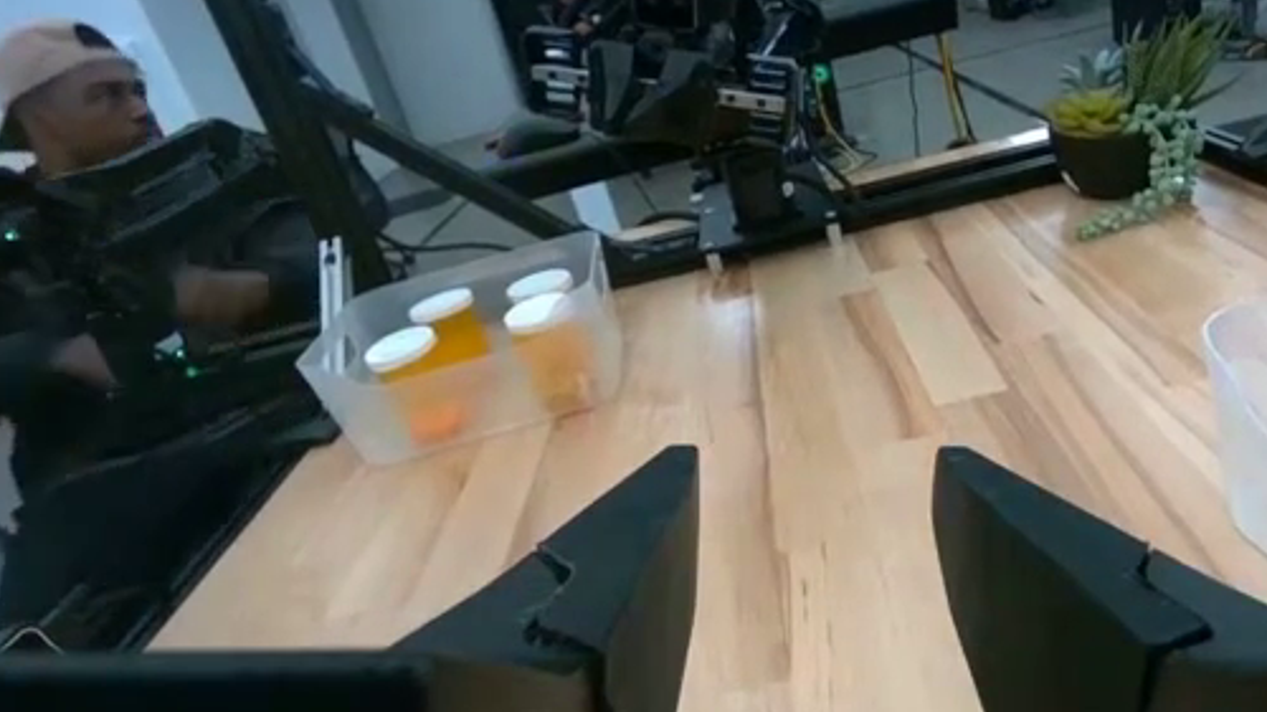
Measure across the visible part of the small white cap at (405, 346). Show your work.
Real span ~ 4.5 cm
Edge pixels: (366, 362), (435, 336)
Span in the image = sqrt((435 - 366)**2 + (362 - 336)**2) = 74 px
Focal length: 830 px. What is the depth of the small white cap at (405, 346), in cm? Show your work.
Depth = focal length * real span / span in the image = 830 * 4.5 / 74 = 50.5 cm
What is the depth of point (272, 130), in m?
0.670
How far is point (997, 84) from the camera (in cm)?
422.4
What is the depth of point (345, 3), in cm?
437.7
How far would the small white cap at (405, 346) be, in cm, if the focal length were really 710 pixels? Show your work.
Depth = focal length * real span / span in the image = 710 * 4.5 / 74 = 43.2 cm
